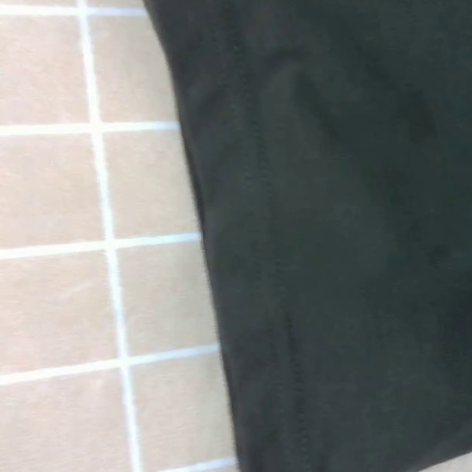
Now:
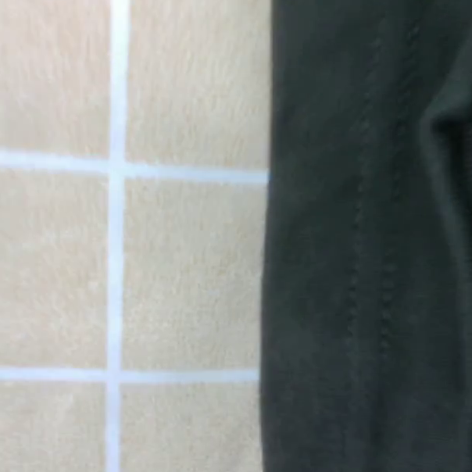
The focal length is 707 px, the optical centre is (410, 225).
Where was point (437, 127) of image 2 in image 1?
[288, 184]
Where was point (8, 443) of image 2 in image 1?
[82, 416]
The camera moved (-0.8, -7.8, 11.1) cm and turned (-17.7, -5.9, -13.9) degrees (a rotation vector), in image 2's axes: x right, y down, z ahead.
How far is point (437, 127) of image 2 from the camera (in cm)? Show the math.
In image 1: (288, 184)
Lens distortion: small
Corrected for the turn = (288, 184) rotated by (17.7, 5.9, 13.9) degrees = (397, -65)
Shift in y = -65 − 127 = -192 px
Pixels from centre = -65 − 225 = -290 px
Depth = (focal length × move down − pixels from centre × move ahead) ÷ shift = (707 × (-7.8) − (-290) × 11.1) ÷ (-192) = (-5514.6 − (-3219)) ÷ (-192) = -2295.6 ÷ (-192) = 12.0 cm
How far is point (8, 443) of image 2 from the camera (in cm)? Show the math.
In image 1: (82, 416)
Lens distortion: too large to triangulate
Depth ≈ 13.6 cm
